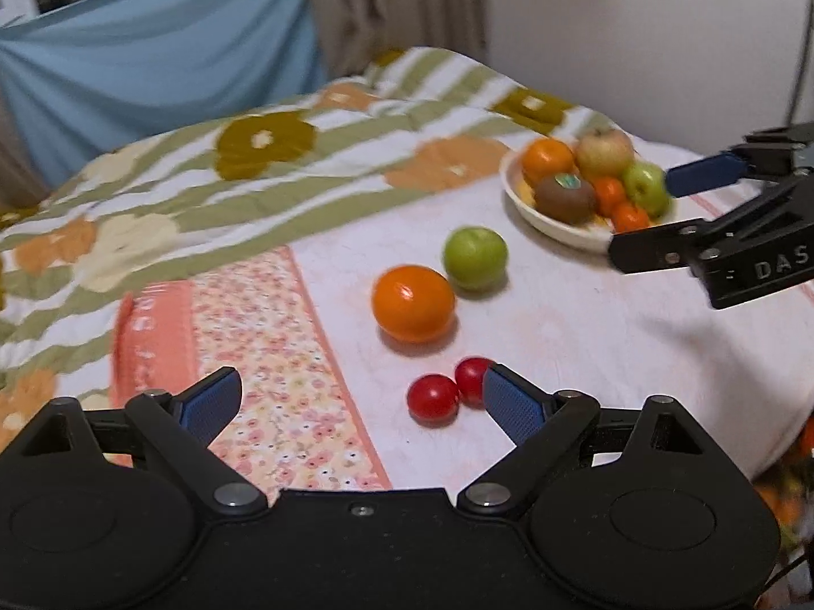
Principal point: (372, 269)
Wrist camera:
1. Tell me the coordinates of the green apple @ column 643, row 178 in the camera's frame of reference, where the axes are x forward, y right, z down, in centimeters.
(35.0, 28.0, -9.7)
